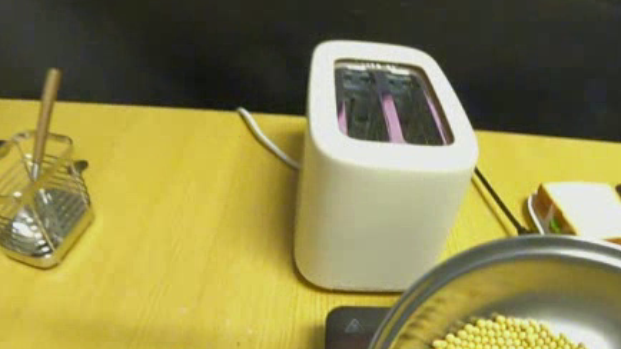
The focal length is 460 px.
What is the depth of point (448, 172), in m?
0.298
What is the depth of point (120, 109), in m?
0.630
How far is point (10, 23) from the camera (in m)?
0.609
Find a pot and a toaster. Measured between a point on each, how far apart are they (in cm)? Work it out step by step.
Pot: pixel (560, 288), depth ≈ 26.4 cm
Toaster: pixel (388, 142), depth ≈ 31.0 cm
Offset in the image plane ≈ 16.1 cm
Depth offset = 31.0 - 26.4 = 4.6 cm
Straight-line distance = √(offset in the image plane² + depth offset²) = √(16.1² + 4.6²) = 16.7 cm
